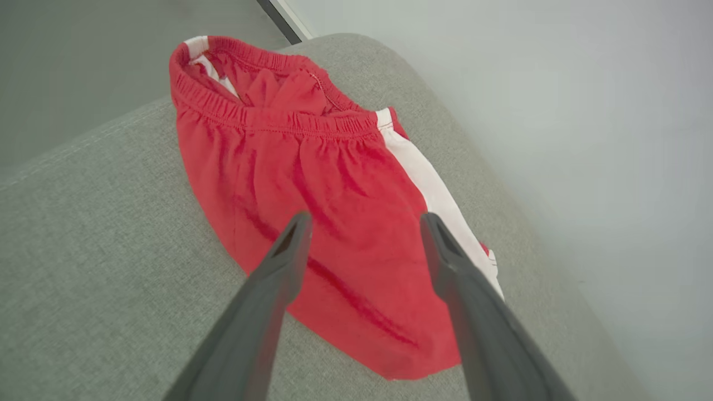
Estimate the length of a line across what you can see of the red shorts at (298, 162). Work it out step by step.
Real span ~ 28.4 cm
Opposite edges: (210, 35), (441, 369)
Span in the image = sqrt((441 - 210)**2 + (369 - 35)**2) = 406 px
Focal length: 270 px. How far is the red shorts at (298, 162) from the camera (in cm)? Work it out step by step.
Distance from the camera = focal length * real span / span in the image = 270 * 28.4 / 406 = 18.9 cm
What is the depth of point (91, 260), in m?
0.14
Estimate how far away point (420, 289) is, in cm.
17.7
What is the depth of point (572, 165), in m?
0.38
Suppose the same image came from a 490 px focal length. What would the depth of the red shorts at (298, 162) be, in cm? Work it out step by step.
Distance from the camera = focal length * real span / span in the image = 490 * 28.4 / 406 = 34.3 cm
